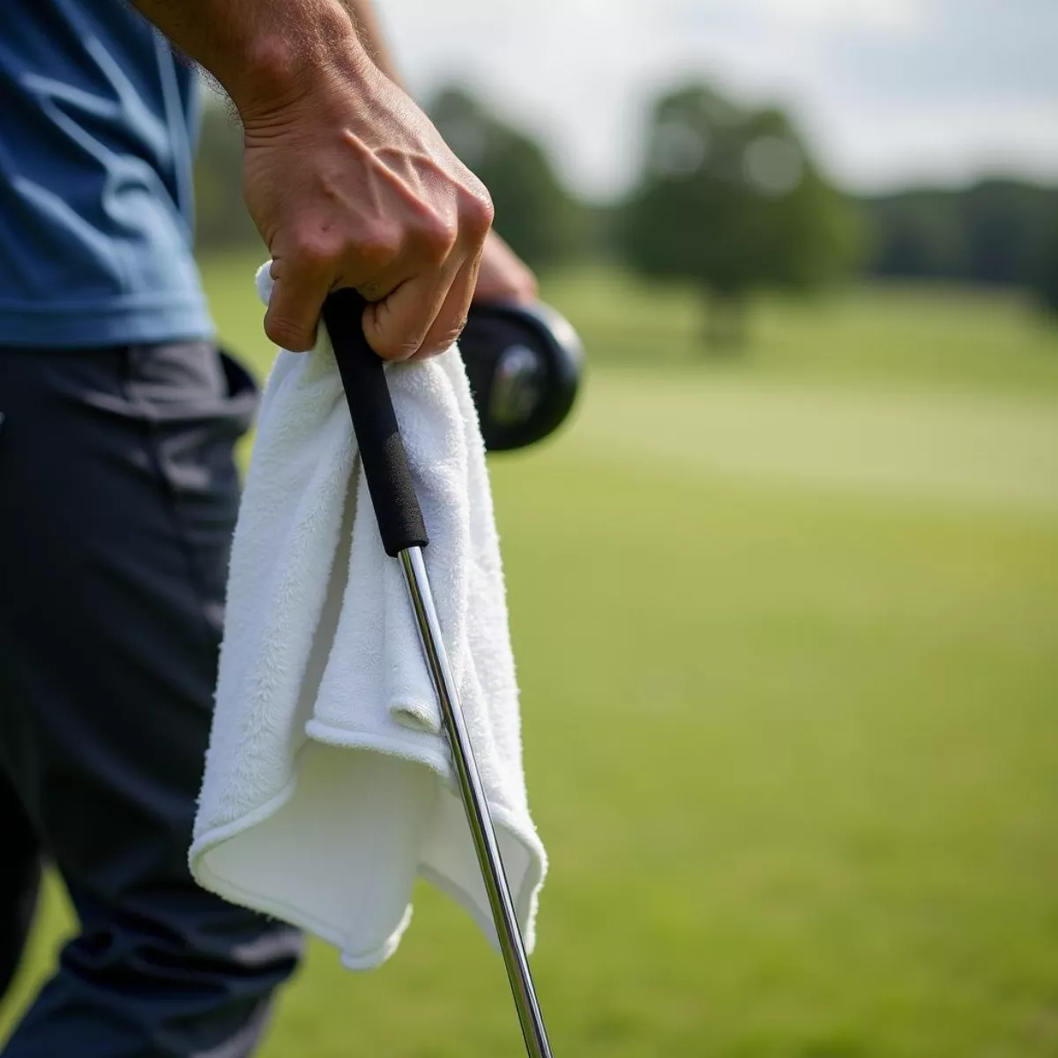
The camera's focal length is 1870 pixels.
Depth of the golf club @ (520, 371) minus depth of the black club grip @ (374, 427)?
Close to 205 millimetres.
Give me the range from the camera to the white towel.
Estimated at 759 millimetres.
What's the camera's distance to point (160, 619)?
846 millimetres from the camera.
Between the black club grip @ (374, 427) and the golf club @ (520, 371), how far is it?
Just about 217 millimetres.
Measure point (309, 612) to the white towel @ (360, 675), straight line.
The distance is about 43 millimetres.
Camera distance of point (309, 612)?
It's 785 millimetres away.
